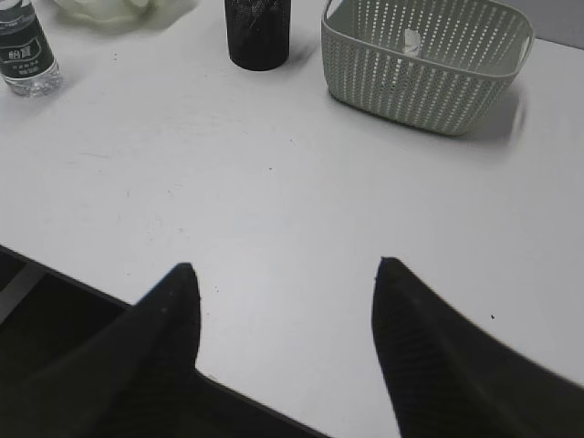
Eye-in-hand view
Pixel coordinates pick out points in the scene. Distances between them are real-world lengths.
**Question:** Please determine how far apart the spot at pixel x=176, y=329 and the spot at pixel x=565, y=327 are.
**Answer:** about 354 millimetres

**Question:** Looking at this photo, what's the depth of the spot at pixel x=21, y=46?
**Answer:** about 453 millimetres

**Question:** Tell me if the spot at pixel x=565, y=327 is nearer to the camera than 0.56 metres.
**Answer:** yes

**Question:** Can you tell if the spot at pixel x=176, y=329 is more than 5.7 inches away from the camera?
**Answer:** no

